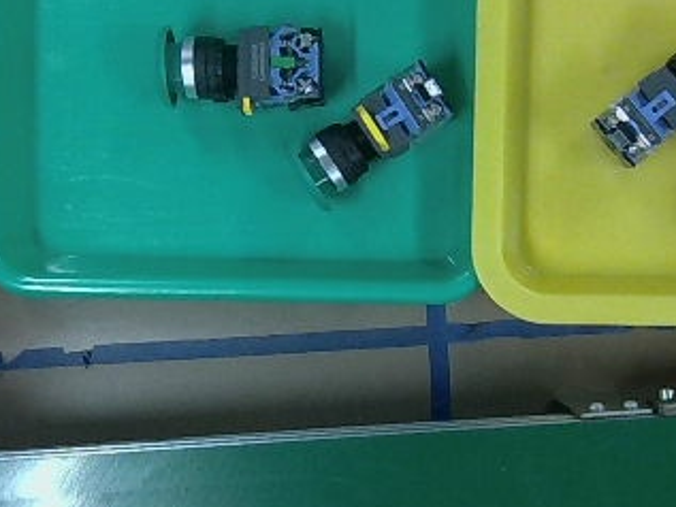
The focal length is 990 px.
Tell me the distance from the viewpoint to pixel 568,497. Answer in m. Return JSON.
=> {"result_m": 0.419}
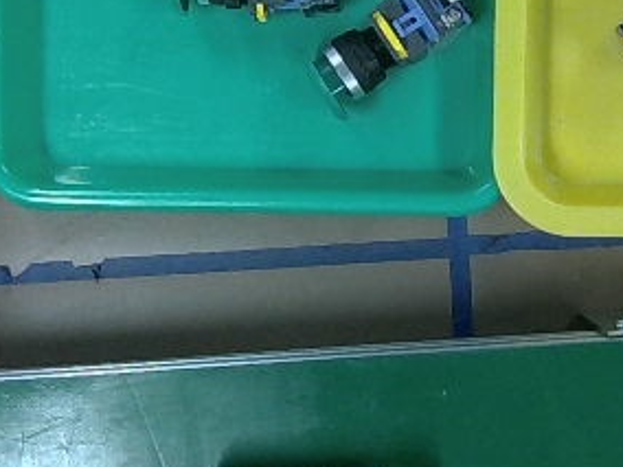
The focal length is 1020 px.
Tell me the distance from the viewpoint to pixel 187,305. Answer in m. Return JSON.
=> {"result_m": 0.512}
